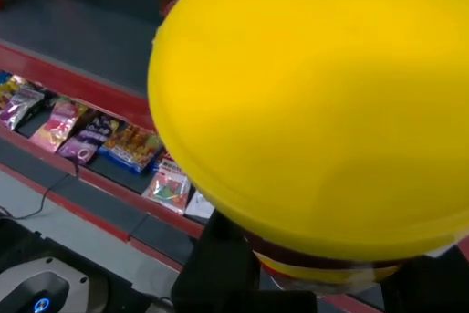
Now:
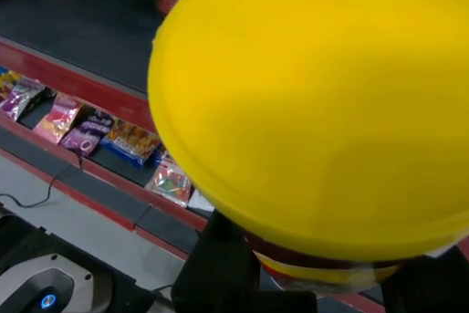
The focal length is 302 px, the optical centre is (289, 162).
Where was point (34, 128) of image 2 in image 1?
[31, 137]
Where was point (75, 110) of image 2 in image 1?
[73, 119]
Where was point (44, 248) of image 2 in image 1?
[38, 252]
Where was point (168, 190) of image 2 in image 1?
[165, 197]
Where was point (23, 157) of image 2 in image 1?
[17, 168]
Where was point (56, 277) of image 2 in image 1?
[50, 281]
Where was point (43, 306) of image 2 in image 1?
[36, 310]
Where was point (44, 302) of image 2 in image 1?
[37, 306]
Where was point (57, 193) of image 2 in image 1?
[51, 205]
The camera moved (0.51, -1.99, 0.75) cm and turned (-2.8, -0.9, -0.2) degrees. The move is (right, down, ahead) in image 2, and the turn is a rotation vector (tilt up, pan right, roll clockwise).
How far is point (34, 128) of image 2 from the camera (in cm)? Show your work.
Same point in image 1: (31, 137)
Lens distortion: small
Corrected for the turn = (31, 137) rotated by (2.8, 0.9, 0.2) degrees = (38, 122)
Disparity in y = 122 − 128 = -6 px, too small to triangulate
Depth ≈ 87.5 cm
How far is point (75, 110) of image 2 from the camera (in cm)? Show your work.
Same point in image 1: (73, 119)
Lens distortion: small
Corrected for the turn = (73, 119) rotated by (2.8, 0.9, 0.2) degrees = (79, 104)
Disparity in y = 104 − 110 = -6 px, too small to triangulate
Depth ≈ 88.3 cm
